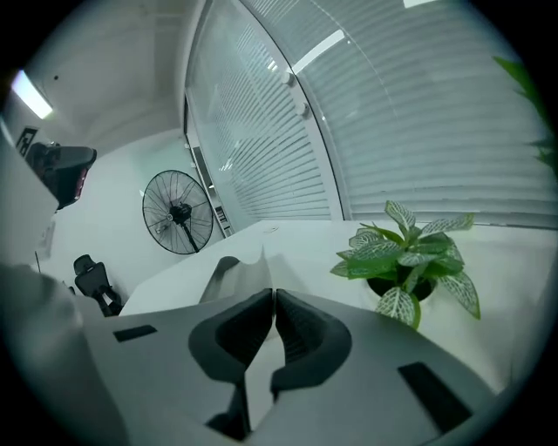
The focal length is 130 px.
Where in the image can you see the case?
(228, 272)

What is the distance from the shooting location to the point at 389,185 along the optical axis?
0.211 meters

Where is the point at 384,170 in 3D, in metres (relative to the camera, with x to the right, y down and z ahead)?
(0.206, -0.101, 0.206)

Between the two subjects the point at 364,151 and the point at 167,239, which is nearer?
the point at 364,151

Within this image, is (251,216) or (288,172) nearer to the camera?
(288,172)

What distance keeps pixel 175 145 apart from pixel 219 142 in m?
1.491

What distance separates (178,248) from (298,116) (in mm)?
1376

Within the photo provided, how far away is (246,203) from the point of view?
0.772 meters

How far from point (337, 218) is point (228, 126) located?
689 mm

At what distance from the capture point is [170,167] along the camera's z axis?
4.881ft

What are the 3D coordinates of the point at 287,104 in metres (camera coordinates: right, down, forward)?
(0.023, -0.330, 0.295)

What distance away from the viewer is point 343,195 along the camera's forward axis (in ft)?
0.975

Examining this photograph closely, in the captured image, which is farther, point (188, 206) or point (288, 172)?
point (188, 206)

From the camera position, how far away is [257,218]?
0.735 meters

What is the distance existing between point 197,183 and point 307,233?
1.006m

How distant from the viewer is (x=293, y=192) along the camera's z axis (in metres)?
0.439

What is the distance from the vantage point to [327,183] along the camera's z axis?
305 mm

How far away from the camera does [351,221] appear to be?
0.288m
